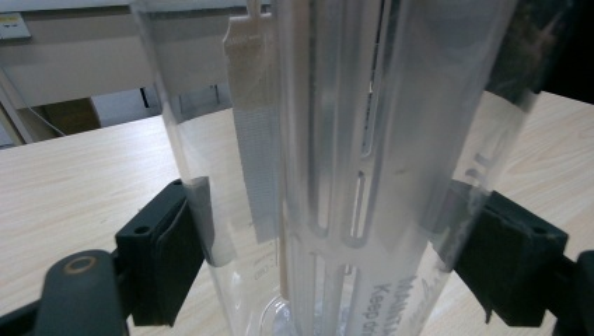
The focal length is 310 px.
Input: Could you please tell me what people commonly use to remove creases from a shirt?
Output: An iron
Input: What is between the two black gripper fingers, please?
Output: A see-through plastic object
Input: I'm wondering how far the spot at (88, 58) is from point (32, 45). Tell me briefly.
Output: Straight line: 0.18 m.
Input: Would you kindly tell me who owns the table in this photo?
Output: I'm afraid I can't tell who owns the table from a photo.
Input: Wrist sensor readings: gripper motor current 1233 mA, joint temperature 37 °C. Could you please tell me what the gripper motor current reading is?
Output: The gripper motor current is 1233 mA.
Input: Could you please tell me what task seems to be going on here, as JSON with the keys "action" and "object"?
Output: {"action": "gripping or handling", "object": "clear plastic item"}
